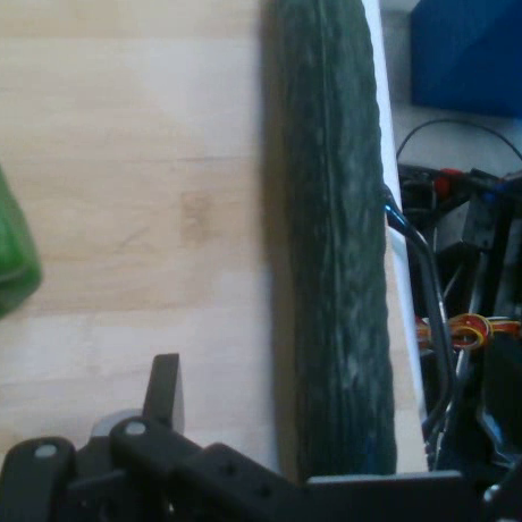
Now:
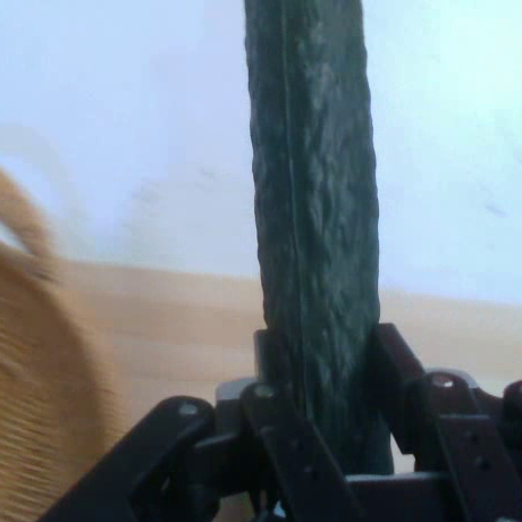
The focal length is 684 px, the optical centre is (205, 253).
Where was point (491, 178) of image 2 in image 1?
out of view
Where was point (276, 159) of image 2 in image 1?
moved
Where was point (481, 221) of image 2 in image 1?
out of view
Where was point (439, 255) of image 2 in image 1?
out of view
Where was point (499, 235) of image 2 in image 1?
out of view
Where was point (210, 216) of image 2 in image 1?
out of view
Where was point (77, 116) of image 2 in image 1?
out of view
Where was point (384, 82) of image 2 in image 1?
out of view
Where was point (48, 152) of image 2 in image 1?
out of view
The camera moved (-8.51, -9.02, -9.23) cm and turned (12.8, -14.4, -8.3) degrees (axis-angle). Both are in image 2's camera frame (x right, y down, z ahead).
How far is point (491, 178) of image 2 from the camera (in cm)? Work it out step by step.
In image 1: out of view, so can't triangulate
Depth ~ 46.4 cm
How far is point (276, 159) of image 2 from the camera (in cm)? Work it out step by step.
In image 1: it moved, so can't triangulate
Depth ~ 17.2 cm
